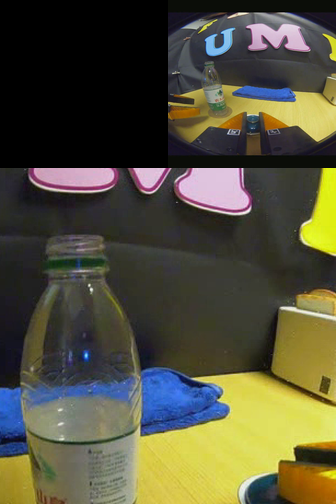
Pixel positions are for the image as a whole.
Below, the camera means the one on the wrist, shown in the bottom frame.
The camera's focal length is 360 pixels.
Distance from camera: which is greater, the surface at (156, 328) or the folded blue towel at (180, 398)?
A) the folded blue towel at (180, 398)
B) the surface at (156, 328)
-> B
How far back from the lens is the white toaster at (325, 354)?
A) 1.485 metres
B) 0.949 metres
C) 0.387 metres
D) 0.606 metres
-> D
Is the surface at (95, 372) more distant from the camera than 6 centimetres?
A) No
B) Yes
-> B
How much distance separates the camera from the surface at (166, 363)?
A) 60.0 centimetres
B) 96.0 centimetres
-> A
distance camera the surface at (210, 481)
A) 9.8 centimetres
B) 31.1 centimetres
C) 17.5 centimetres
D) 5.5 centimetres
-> B
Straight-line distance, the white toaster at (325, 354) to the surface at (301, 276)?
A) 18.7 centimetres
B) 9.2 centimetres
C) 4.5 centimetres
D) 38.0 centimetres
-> A
